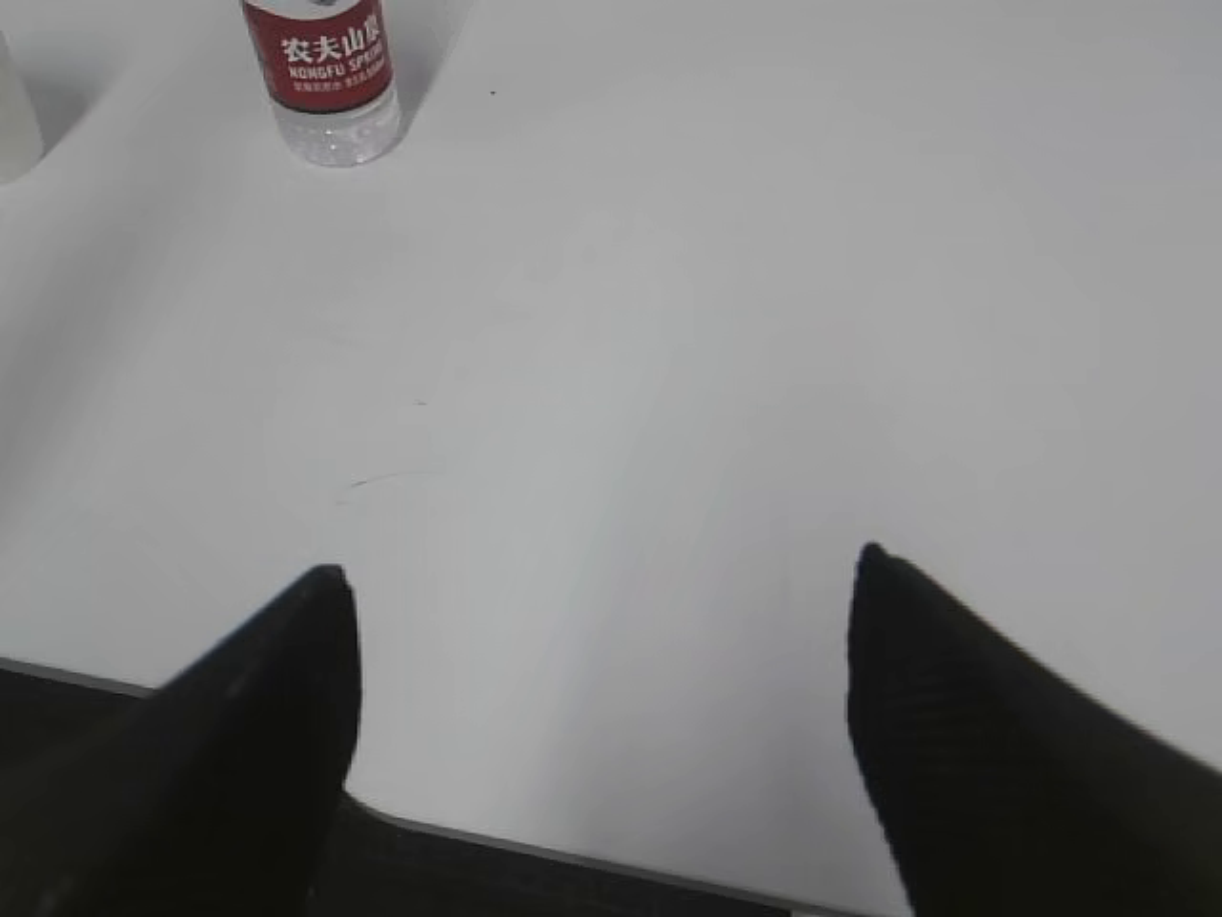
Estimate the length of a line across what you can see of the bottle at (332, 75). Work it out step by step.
True span ≈ 5.9 cm
Edges: (267, 89), (390, 64)
Span in the image = √((390 − 267)² + (89 − 64)²) = 126 px
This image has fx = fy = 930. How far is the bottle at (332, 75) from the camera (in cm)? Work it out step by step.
Distance = focal length × true span / span in the image = 930 × 5.9 / 126 = 43.5 cm
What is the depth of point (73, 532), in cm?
35.9
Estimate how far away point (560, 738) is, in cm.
31.7
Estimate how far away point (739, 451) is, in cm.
38.4
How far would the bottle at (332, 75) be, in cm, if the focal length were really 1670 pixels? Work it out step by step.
Distance = focal length × true span / span in the image = 1670 × 5.9 / 126 = 78.2 cm
